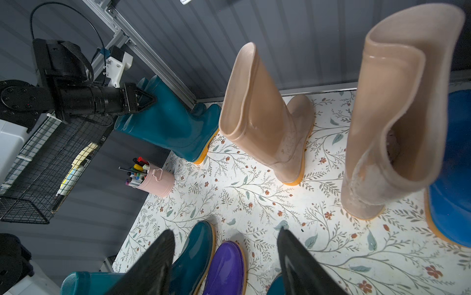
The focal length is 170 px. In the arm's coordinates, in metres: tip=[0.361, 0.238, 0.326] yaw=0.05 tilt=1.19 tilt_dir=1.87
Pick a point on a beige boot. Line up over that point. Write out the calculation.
Beige boot: pixel (268, 128)
Where the gripper would land: (316, 269)
Gap right in the image ≈ 0.008 m, after correcting for the viewing angle (in raw pixels, the point is left of the landing spot)
Gap up in the image ≈ 0.162 m
Image right, in the arm's axes = (cos(yaw), sin(yaw)) = (cos(0.05), sin(0.05)) = (0.999, 0.050)
Image up, in the arm's axes = (-sin(yaw), cos(yaw)) = (-0.050, 0.999)
Move = gap right × image right + gap up × image up = 0.008 × (0.999, 0.050) + 0.162 × (-0.050, 0.999) = (0.000, 0.162) m
Goal = tip + move = (0.361, 0.238) + (0.000, 0.162) = (0.361, 0.400) m
Distance to move = √(0.000² + 0.162²) = 0.162 m
Lined up to begin with (within 0.02 m)? 0.162 ≥ 0.02, so no
